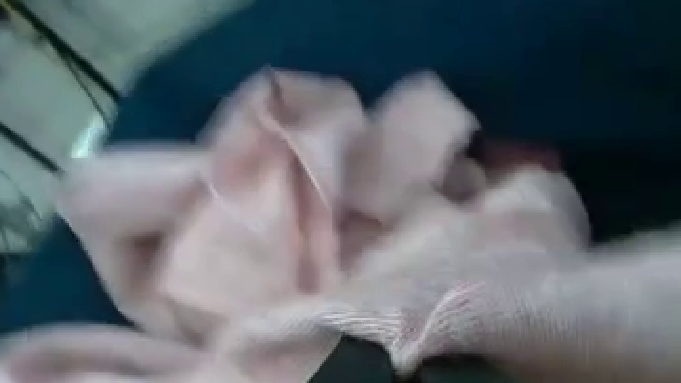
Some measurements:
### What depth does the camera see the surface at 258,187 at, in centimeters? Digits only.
33.2

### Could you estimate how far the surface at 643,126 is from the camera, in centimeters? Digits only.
39.0

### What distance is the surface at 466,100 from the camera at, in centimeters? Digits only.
41.3

